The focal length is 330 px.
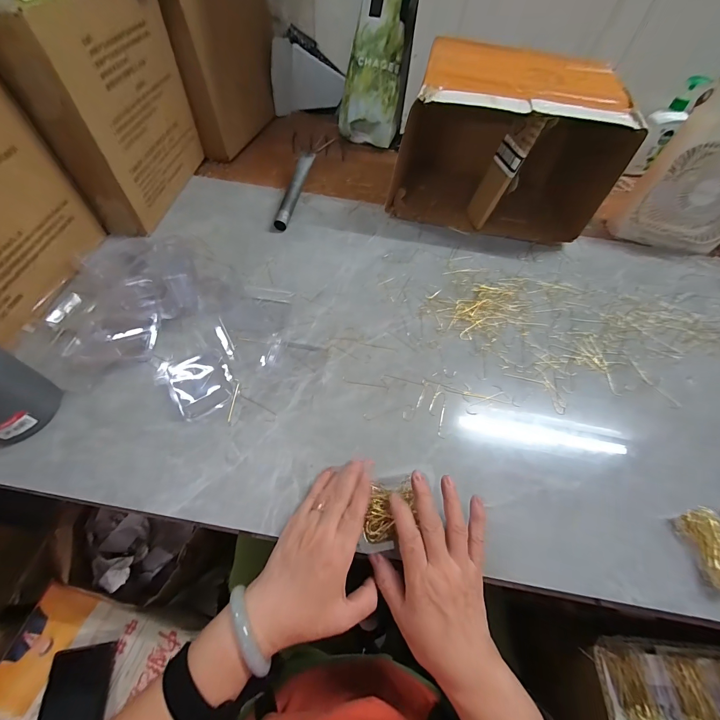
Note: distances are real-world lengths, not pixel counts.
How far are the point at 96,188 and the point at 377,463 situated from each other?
0.589 metres

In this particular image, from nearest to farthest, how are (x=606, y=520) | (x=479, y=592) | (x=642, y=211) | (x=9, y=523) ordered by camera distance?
(x=479, y=592) < (x=606, y=520) < (x=9, y=523) < (x=642, y=211)

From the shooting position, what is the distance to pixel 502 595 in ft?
1.650

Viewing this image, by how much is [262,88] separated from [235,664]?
3.379 ft

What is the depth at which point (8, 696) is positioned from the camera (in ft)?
1.457

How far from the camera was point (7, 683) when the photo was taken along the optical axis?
0.449 meters

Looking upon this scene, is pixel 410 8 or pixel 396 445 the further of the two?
pixel 410 8

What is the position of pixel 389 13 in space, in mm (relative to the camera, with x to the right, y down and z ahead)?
(58, -690, 650)

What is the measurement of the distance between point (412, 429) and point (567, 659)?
0.329 meters

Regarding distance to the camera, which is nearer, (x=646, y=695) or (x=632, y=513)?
(x=632, y=513)

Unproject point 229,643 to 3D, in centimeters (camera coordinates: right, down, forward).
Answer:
(-10.3, 22.4, 25.8)

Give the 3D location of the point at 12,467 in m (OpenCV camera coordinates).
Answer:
(-0.386, 0.120, 0.362)

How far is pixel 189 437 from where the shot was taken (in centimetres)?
38.1

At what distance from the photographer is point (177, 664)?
10.47 inches

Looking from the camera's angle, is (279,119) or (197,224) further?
(279,119)

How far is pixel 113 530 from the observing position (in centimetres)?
59.2

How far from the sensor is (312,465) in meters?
0.372

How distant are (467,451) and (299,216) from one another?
19.89 inches

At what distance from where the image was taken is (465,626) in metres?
0.274

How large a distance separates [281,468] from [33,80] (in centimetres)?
53.9

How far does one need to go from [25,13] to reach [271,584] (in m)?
0.625

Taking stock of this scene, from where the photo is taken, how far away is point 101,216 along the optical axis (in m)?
0.532

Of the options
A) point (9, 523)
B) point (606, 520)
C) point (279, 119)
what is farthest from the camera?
point (279, 119)
